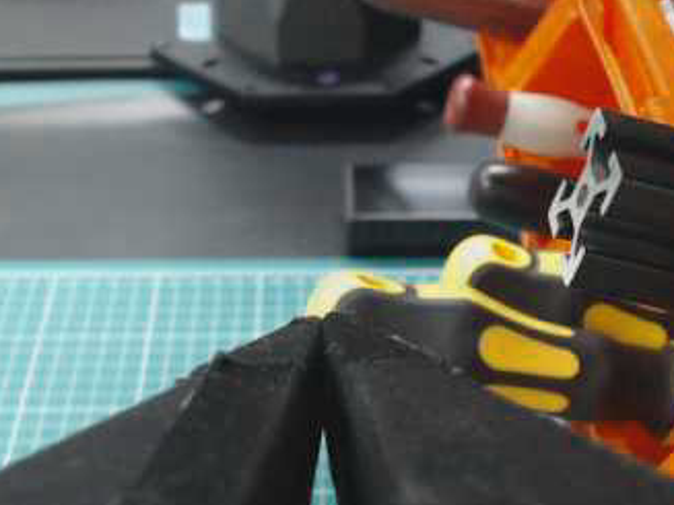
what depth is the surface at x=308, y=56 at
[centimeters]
71.0 cm
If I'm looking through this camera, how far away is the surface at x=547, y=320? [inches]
13.1 in
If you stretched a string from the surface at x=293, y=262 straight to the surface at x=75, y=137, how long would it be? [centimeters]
16.6 cm
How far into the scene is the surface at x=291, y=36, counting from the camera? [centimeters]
70.2 cm
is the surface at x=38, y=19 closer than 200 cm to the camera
yes
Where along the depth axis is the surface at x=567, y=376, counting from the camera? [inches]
12.6 in
